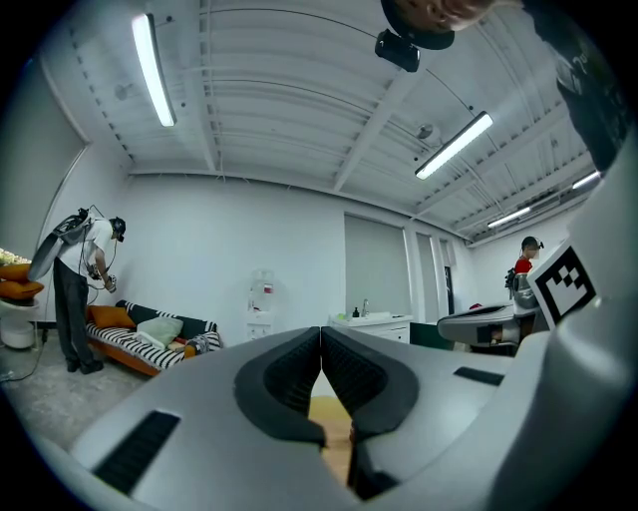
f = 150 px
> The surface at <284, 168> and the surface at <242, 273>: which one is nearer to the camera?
surface at <242, 273>
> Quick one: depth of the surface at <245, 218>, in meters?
1.89
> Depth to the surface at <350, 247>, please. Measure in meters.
2.35
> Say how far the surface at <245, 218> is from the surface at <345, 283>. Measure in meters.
1.65
